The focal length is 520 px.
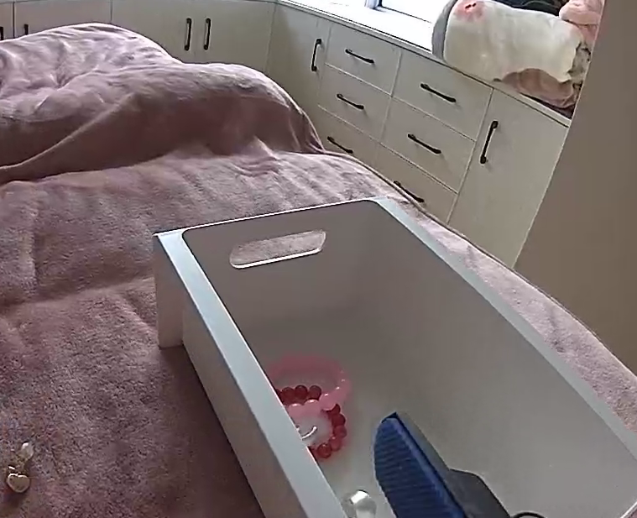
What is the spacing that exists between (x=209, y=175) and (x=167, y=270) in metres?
0.24

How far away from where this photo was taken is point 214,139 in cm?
63.1

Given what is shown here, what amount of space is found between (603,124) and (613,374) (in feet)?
1.97

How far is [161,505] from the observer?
0.26m

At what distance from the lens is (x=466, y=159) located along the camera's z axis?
1.50 meters

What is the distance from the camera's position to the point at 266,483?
0.819ft

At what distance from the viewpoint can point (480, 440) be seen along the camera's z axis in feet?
1.06

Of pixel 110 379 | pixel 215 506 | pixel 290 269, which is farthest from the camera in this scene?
pixel 290 269

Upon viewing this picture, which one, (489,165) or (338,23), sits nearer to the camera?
(489,165)

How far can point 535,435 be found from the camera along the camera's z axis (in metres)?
0.28

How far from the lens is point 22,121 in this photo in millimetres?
512

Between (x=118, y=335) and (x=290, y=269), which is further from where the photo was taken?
(x=290, y=269)

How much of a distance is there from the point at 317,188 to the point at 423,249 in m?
0.25

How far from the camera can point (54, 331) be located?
341 mm

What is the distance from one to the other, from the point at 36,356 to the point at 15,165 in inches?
10.54

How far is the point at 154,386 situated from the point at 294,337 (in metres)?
0.12

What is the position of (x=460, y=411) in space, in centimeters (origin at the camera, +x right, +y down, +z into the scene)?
(10.2, 10.2, 33.8)

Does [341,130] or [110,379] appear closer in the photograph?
[110,379]

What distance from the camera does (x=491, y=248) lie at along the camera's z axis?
150.1 centimetres

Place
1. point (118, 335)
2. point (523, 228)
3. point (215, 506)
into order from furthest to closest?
point (523, 228), point (118, 335), point (215, 506)

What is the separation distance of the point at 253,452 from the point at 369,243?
204 mm

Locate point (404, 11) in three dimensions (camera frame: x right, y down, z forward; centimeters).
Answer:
(48.1, -118.3, 229.5)

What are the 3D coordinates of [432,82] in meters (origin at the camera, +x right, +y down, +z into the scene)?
(0.378, -0.539, 1.526)
